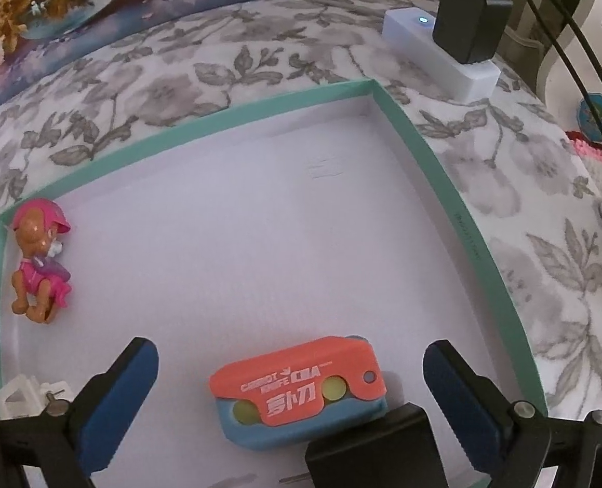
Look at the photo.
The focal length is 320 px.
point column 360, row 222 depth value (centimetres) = 17
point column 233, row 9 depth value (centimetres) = 30
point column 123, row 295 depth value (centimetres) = 16
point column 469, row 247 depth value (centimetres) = 14
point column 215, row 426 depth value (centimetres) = 13
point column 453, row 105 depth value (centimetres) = 21
